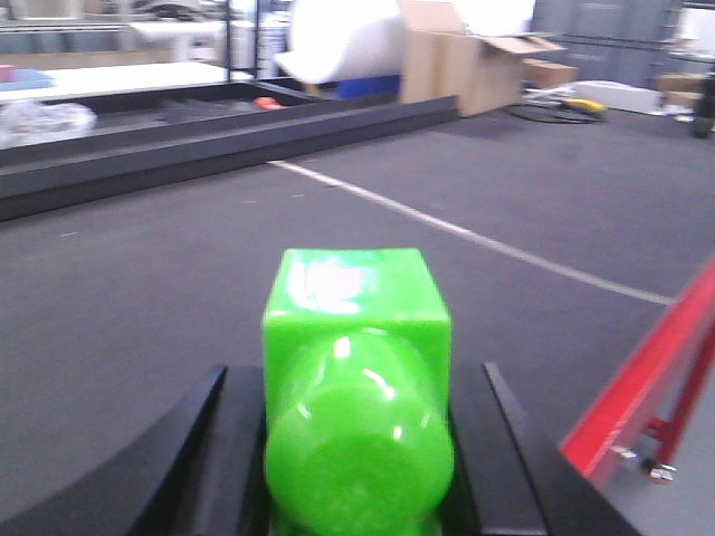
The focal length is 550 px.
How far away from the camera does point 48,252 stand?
81.1 cm

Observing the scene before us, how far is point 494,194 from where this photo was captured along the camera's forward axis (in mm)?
1124

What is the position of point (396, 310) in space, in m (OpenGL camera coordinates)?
(0.010, -0.012, -0.101)

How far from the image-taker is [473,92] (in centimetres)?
179.2

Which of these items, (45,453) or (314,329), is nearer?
(314,329)

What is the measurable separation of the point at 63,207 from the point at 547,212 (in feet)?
2.835

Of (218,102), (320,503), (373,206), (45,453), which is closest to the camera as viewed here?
(320,503)

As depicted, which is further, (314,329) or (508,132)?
(508,132)

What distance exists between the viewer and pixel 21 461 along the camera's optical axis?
1.549ft

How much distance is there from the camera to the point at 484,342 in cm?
66.2

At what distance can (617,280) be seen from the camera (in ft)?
2.691

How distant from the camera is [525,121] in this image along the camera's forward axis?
5.805ft

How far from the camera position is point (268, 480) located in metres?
0.090

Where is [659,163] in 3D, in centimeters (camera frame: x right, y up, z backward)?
(77.3, 19.6, -135.5)

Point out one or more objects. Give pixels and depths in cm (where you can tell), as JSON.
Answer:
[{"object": "belt", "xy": [135, 280], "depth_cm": 75.2}, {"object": "raised dark rail", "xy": [225, 127], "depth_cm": 124.3}, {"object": "bright green block", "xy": [358, 324], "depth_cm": 9.7}, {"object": "white roll", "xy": [341, 38]}, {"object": "open cardboard box", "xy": [469, 67], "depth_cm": 174.7}]

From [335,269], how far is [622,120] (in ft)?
6.441

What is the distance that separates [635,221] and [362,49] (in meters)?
1.148

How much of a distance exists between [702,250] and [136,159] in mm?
989
